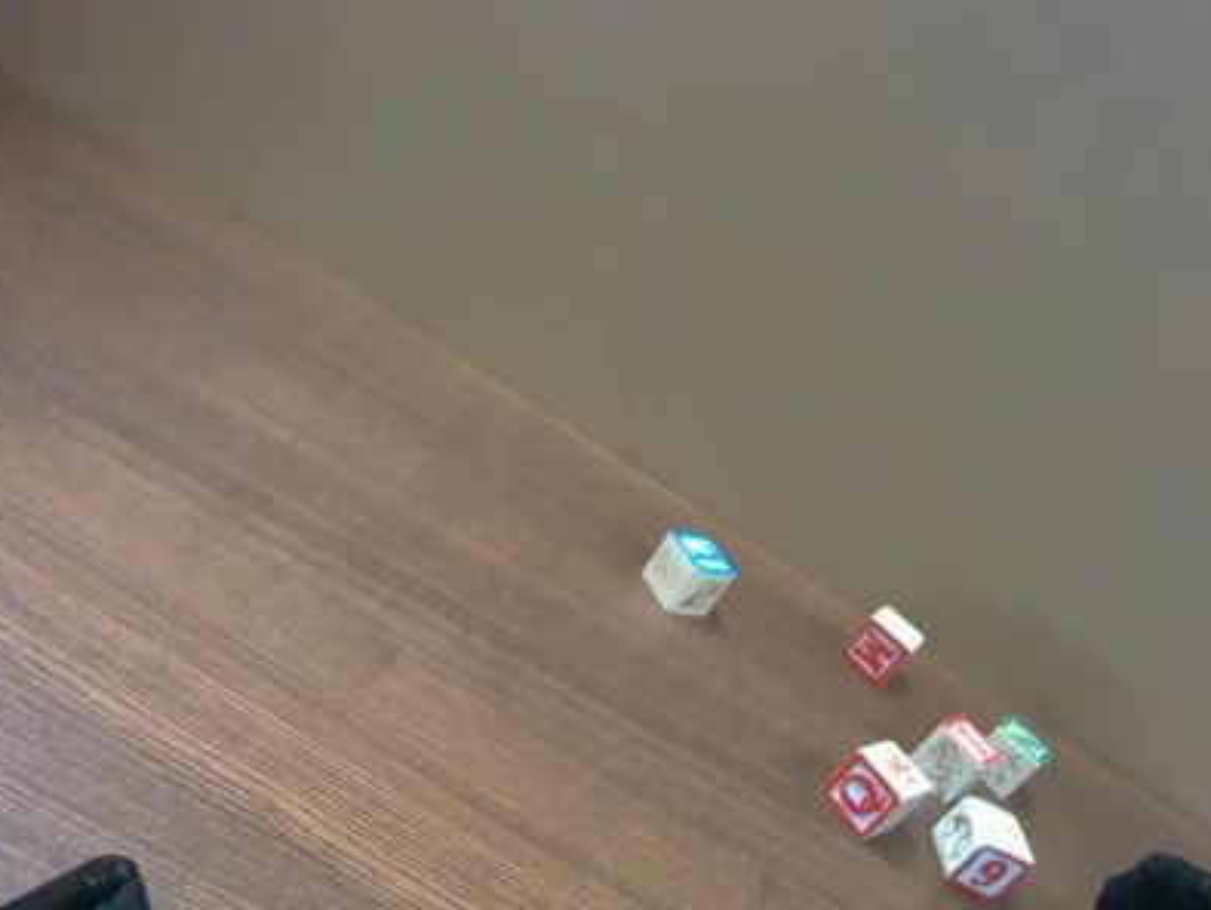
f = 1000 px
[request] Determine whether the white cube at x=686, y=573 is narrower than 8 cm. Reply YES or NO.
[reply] YES.
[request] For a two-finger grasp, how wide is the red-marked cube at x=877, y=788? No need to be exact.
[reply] I'd say 4 cm.
